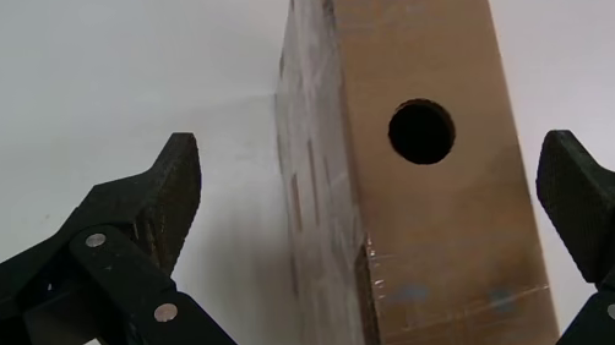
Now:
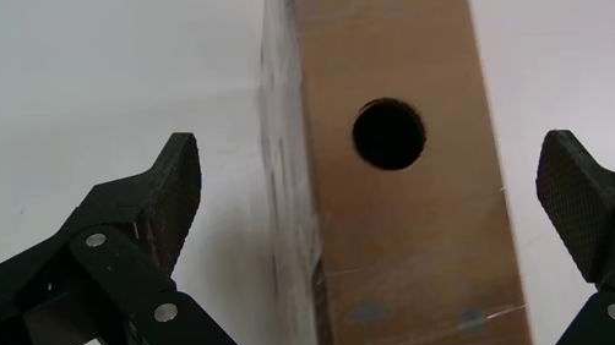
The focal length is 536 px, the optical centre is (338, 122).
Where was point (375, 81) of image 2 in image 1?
[408, 83]
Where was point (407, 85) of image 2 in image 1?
[437, 87]
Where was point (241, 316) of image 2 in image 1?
[260, 316]
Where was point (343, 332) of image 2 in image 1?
[386, 310]
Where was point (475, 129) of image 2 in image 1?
[500, 126]
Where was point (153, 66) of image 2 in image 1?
[172, 75]
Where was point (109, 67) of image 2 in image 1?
[129, 77]
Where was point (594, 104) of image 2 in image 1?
[597, 108]
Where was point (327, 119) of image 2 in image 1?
[366, 118]
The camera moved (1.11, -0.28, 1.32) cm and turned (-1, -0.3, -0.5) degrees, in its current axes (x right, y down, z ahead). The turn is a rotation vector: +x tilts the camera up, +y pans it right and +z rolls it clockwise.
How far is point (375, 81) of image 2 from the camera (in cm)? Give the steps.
In image 1: (408, 83)
Lens distortion: small
Without the rotation = (408, 83) rotated by (1, 0.3, 0.5) degrees = (411, 74)
Disparity in x = 411 - 375 = 36 px
Pixels from centre = 411 - 338 = 73 px
Depth = (focal length * move right - pixels from centre * move ahead) / disparity = (536 * 1.11 - 73 * 1.32) / 36 = (594.96 - 96.36) / 36 = 498.6 / 36 = 13.9 cm
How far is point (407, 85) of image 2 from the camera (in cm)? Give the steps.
In image 1: (437, 87)
Lens distortion: small
Without the rotation = (437, 87) rotated by (1, 0.3, 0.5) degrees = (440, 78)
Disparity in x = 440 - 407 = 33 px
Pixels from centre = 440 - 338 = 102 px
Depth = (focal length * move right - pixels from centre * move ahead) / disparity = (536 * 1.11 - 102 * 1.32) / 33 = (594.96 - 134.64) / 33 = 460.32 / 33 = 13.9 cm
